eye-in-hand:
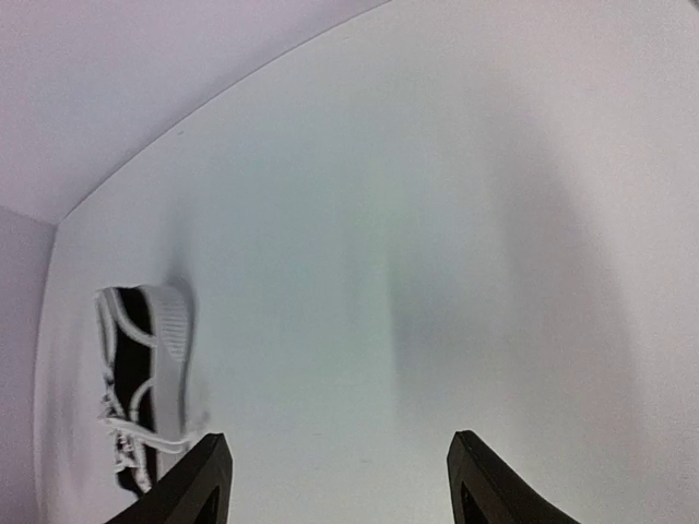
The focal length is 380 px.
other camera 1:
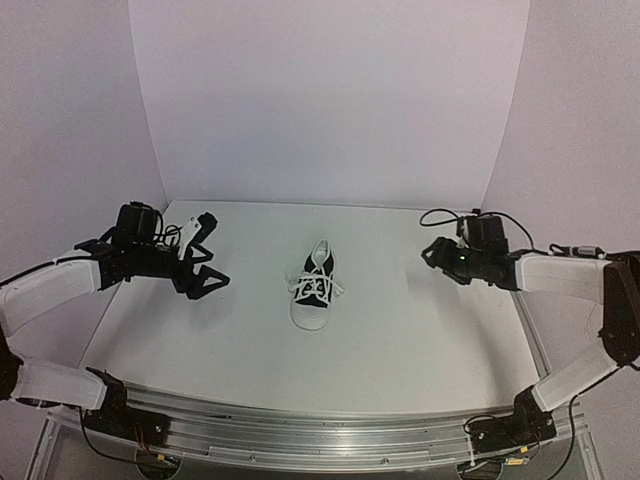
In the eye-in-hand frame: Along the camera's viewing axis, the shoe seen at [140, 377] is 27.2 cm out.
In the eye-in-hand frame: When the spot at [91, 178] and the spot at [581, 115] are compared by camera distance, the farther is the spot at [91, 178].
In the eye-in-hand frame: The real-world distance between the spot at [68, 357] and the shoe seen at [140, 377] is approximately 36.0 cm.
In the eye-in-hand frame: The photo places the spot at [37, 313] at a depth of 63.2 cm.
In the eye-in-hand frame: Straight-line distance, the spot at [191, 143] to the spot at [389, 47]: 26.8 cm.
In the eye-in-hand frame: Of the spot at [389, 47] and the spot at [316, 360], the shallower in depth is the spot at [316, 360].
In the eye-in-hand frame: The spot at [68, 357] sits 48.9 cm from the camera.
